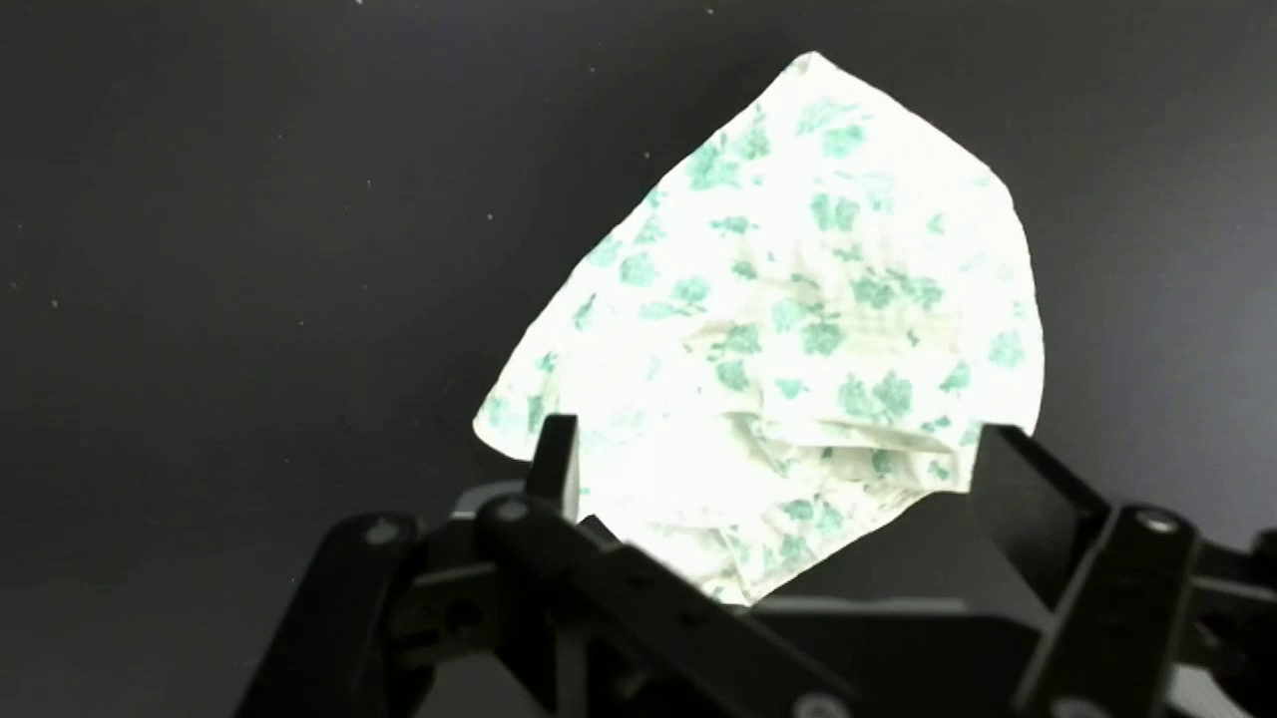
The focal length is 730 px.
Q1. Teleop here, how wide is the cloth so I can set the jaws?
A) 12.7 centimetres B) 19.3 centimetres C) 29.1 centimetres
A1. B) 19.3 centimetres

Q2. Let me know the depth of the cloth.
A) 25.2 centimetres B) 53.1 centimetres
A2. A) 25.2 centimetres

